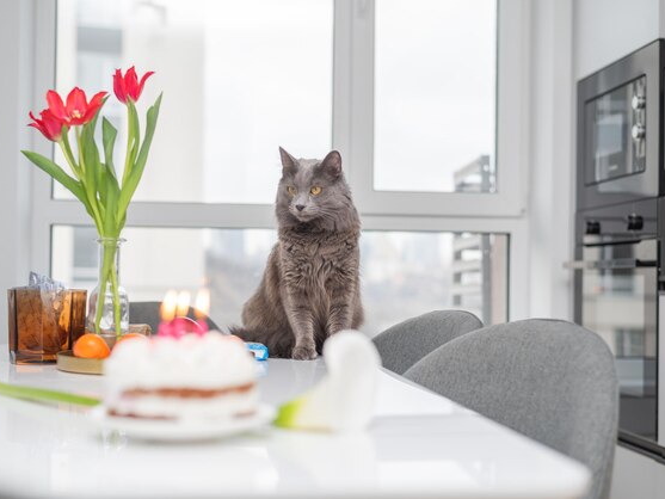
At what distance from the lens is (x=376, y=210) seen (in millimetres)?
2799

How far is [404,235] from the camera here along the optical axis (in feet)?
9.49

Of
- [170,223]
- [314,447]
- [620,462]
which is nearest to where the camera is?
[314,447]

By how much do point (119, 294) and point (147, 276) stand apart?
4.77ft

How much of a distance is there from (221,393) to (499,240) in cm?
244

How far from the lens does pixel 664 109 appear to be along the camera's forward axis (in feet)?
7.23

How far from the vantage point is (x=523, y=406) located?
3.37 ft

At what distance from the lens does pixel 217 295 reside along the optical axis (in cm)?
277

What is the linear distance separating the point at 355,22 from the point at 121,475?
248 centimetres

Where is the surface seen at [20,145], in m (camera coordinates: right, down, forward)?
(-1.03, -0.35, 2.52)

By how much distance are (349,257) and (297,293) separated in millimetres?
137

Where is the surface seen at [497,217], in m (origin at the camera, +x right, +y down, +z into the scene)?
(0.62, -0.12, 2.89)

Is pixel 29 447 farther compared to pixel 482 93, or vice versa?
pixel 482 93

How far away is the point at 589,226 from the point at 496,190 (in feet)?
1.37

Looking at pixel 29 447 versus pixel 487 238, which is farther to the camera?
pixel 487 238

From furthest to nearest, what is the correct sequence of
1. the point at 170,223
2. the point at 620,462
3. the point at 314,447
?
the point at 170,223, the point at 620,462, the point at 314,447

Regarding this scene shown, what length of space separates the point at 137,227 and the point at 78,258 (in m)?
0.24

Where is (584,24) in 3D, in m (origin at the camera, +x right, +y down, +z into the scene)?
(0.89, -0.79, 2.72)

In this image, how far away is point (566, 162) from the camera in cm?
277

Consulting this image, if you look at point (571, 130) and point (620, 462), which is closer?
point (620, 462)

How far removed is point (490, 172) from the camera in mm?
2938

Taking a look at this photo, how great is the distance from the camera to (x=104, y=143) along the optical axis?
1349 millimetres

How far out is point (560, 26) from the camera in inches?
109
